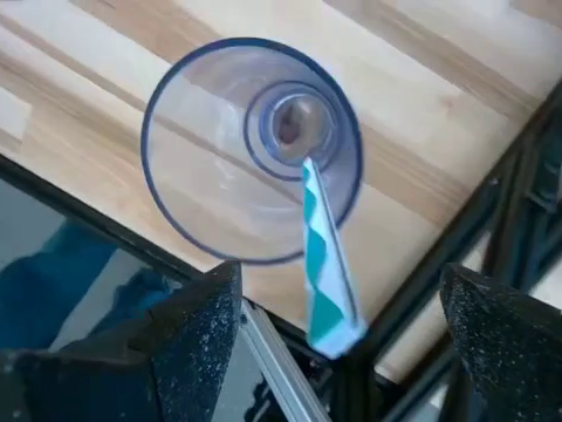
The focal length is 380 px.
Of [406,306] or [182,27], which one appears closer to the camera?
[182,27]

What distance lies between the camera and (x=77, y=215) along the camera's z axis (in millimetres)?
365

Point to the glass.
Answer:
(251,148)

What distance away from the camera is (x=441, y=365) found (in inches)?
12.57

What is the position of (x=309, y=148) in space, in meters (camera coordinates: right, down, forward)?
(0.024, -0.050, 0.305)

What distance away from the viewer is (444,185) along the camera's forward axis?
0.978 ft

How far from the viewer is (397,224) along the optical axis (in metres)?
0.316

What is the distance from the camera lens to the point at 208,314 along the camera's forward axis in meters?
0.087

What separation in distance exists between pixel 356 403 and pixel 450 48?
0.918ft

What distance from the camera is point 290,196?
0.324m

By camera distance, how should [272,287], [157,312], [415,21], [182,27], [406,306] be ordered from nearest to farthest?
1. [157,312]
2. [415,21]
3. [182,27]
4. [406,306]
5. [272,287]

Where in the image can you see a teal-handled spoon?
[321, 258]

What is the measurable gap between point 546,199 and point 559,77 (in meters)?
0.100

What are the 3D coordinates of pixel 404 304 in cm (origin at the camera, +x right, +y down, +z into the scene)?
(10.9, 8.2, 32.5)

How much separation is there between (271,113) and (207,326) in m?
0.237

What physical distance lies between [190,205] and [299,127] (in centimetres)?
12.1

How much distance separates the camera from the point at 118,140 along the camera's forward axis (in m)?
0.332

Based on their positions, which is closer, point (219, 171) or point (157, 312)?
point (157, 312)

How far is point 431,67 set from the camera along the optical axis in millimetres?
270
